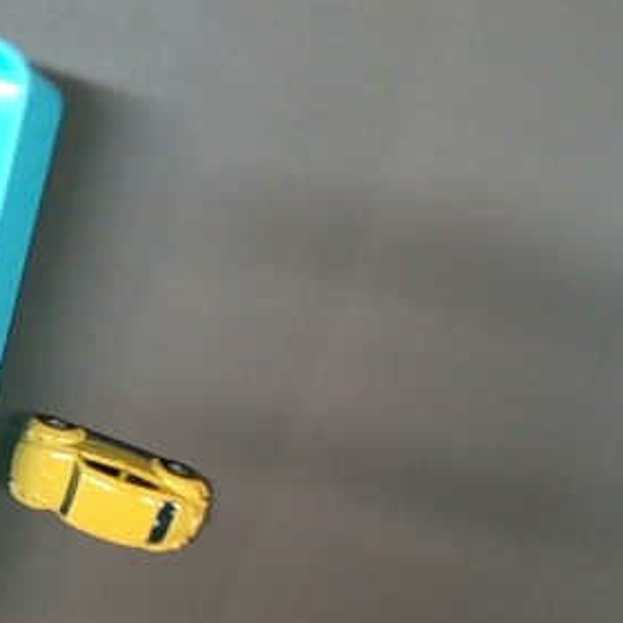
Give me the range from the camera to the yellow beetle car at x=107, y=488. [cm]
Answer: 44.0
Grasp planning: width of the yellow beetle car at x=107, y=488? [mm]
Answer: 51
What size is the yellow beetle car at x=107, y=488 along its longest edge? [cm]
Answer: 10.5
